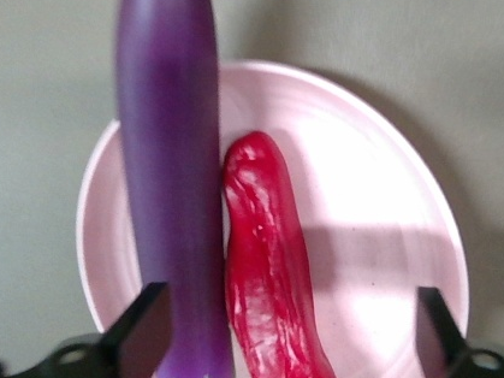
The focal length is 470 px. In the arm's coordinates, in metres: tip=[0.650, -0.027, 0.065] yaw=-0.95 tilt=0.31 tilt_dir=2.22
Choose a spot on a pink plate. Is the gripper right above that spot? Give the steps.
Pink plate: at (375, 217)
Where the gripper would land: (339, 260)
Gap right in the picture: about 0.018 m
Gap up in the picture: about 0.023 m
Picture right, in the arm's axes = (cos(yaw), sin(yaw)) = (cos(-0.95), sin(-0.95)) = (0.582, -0.813)
Picture up, in the arm's axes = (-sin(yaw), cos(yaw)) = (0.813, 0.582)
Move = gap right * picture right + gap up * picture up = 0.018 * (0.582, -0.813) + 0.023 * (0.813, 0.582) = (0.029, -0.001) m
New position = tip + move = (0.650, -0.027) + (0.029, -0.001) = (0.679, -0.028) m
Distance to move = sqrt(0.029^2 + (-0.001)^2) = 0.029 m
Lined up (within 0.02 m)? 0.029 >= 0.02, so no
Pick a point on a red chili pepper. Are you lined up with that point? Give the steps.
Red chili pepper: at (268, 293)
Where the gripper would land: (339, 260)
Gap right in the picture: about -0.025 m
Gap up in the picture: about -0.007 m
Picture right, in the arm's axes = (cos(yaw), sin(yaw)) = (cos(-0.95), sin(-0.95)) = (0.582, -0.813)
Picture up, in the arm's axes = (-sin(yaw), cos(yaw)) = (0.813, 0.582)
Move = gap right * picture right + gap up * picture up = -0.025 * (0.582, -0.813) + (-0.007) * (0.813, 0.582) = (-0.020, 0.016) m
New position = tip + move = (0.650, -0.027) + (-0.020, 0.016) = (0.630, -0.011) m
Distance to move = sqrt((-0.020)^2 + 0.016^2) = 0.026 m
Lined up (within 0.02 m)? 0.026 >= 0.02, so no
